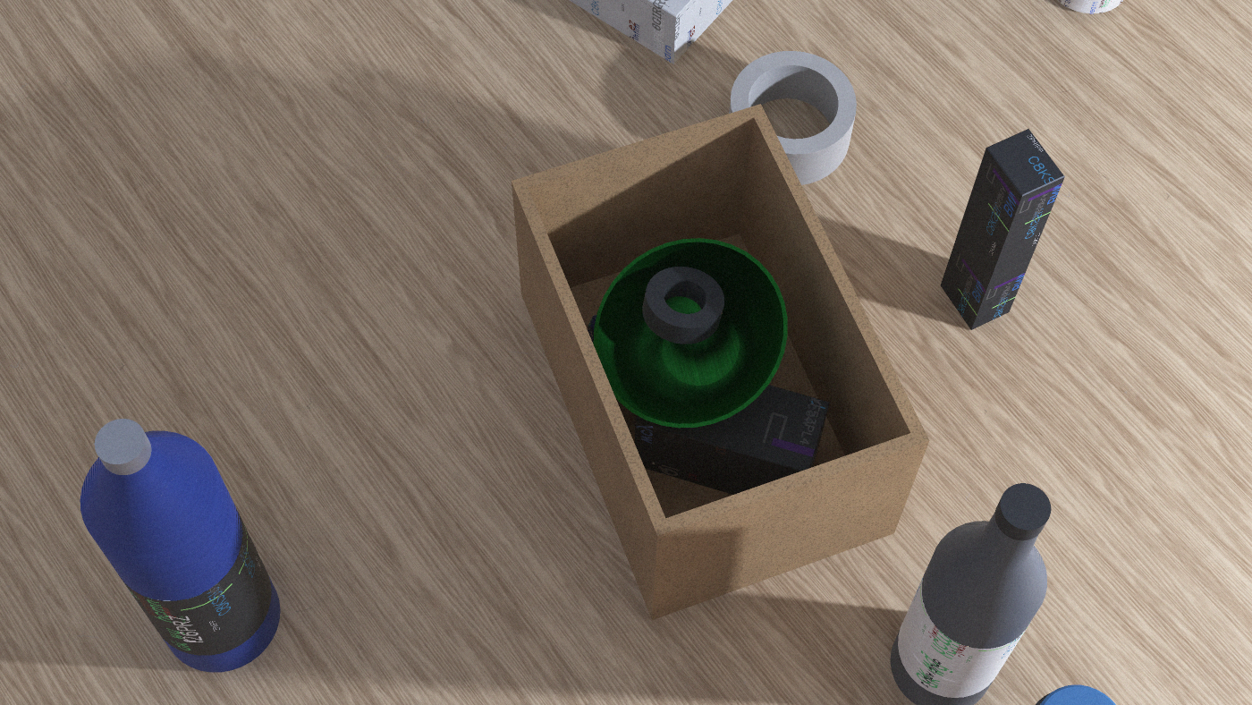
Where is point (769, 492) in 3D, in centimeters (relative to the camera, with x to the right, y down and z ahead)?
(9.7, 9.4, 119.4)

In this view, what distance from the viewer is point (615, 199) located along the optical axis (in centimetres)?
136.6

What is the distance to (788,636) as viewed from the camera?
1.324 m

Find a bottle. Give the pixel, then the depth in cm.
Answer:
(973, 603), 112.3 cm

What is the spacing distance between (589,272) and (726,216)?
12.1 centimetres

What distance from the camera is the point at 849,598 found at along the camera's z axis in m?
1.338

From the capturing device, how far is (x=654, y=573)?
1.246m

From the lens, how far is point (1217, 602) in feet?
4.394

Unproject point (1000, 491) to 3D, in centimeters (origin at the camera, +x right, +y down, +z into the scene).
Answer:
(29.2, 10.8, 138.0)

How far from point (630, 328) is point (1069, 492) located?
14.51 inches

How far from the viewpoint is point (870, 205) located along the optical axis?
1.502 m

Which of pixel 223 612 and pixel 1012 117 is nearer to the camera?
pixel 223 612

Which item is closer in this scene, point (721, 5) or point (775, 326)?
point (775, 326)

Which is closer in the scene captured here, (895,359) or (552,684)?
(552,684)

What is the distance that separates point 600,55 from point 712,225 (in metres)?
0.218

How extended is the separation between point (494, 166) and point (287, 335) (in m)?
0.231

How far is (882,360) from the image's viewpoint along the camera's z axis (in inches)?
48.88

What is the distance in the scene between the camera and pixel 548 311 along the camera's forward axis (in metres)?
1.338
